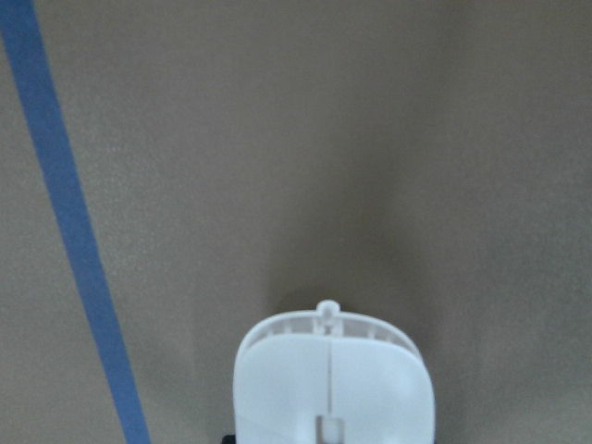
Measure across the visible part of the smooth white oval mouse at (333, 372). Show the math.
Real size ≈ 5.7 cm
Opposite edges: (234, 372), (426, 372)
Apparent size = 426 - 234 = 192 px
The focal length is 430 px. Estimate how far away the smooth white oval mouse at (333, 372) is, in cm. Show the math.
Depth = focal length · real size / apparent size = 430 · 5.7 / 192 = 12.8 cm
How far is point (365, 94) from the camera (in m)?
0.10
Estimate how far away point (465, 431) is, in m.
0.15
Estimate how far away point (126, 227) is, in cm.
12.9
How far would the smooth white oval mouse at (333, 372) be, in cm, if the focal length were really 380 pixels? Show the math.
Depth = focal length · real size / apparent size = 380 · 5.7 / 192 = 11.3 cm
